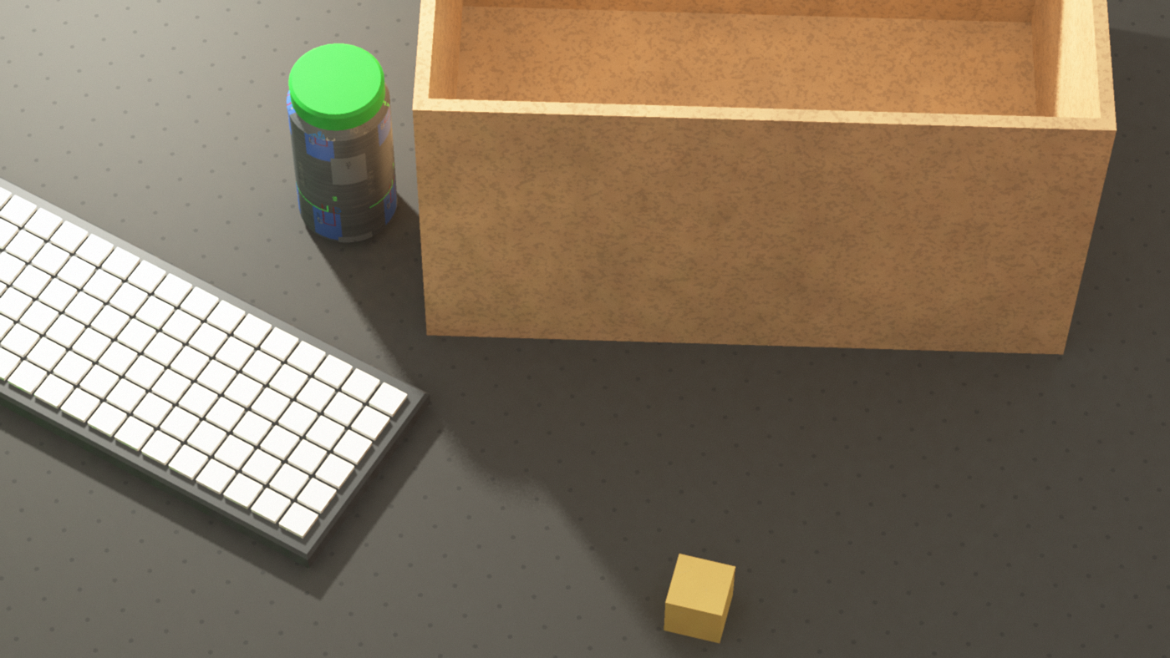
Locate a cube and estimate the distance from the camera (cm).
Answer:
(699, 598), 177.5 cm

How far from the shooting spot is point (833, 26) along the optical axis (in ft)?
6.69

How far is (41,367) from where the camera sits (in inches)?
73.96

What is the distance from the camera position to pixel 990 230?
180.3cm

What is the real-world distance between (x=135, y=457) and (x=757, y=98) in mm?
458

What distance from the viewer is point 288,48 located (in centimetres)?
203.1

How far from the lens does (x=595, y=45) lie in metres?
2.03

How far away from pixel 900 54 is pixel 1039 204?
273mm

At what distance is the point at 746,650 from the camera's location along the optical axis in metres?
1.79

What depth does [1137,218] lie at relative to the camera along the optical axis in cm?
196.1

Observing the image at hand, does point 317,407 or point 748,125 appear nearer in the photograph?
point 748,125

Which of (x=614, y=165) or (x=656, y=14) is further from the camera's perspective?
(x=656, y=14)

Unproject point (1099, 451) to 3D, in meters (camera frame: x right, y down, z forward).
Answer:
(0.301, 0.072, 1.867)

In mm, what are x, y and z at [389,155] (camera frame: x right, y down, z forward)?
(-117, -103, 1899)

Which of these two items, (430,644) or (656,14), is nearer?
(430,644)

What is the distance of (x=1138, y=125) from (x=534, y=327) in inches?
16.16

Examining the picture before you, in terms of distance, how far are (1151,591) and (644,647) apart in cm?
29.1

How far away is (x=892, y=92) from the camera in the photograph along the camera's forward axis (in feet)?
6.60
